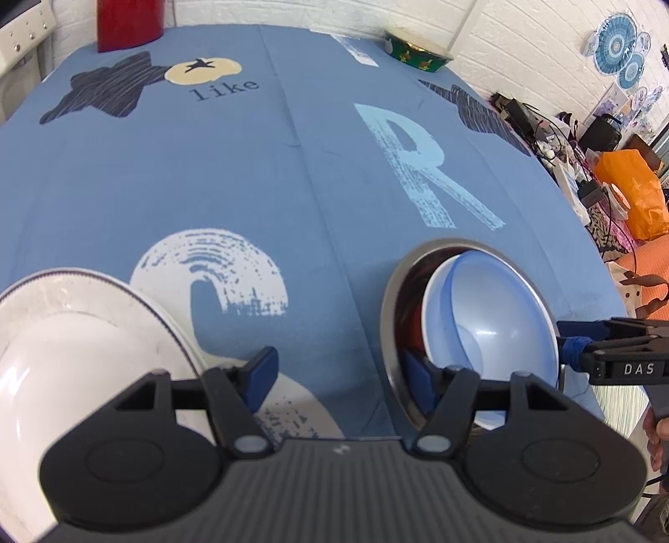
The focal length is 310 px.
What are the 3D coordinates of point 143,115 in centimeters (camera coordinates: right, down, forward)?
(-20.9, -16.8, 24.0)

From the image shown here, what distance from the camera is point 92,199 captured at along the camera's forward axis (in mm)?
179

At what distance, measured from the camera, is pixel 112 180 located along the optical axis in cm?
19.3

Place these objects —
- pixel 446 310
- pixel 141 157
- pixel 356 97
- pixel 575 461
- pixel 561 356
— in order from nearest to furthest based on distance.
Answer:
1. pixel 575 461
2. pixel 446 310
3. pixel 561 356
4. pixel 141 157
5. pixel 356 97

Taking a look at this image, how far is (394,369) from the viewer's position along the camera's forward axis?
0.14 metres

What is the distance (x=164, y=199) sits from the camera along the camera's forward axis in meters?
0.20

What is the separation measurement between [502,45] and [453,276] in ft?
2.90

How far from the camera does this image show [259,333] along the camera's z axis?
0.17 meters

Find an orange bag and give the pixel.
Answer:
(631, 192)

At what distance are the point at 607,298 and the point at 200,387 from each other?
478 millimetres

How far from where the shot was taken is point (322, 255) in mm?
216

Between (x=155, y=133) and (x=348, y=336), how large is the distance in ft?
0.83

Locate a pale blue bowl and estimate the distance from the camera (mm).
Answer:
(494, 317), 186 mm

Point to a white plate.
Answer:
(75,334)

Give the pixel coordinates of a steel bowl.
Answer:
(393,292)

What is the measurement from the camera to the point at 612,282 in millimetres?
351

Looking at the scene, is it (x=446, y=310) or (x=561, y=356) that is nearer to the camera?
(x=446, y=310)

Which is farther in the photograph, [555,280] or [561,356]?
[555,280]

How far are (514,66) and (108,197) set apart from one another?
1044 millimetres

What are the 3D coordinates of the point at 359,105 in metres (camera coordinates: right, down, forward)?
(0.018, -0.217, 0.349)

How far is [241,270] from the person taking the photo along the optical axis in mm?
192
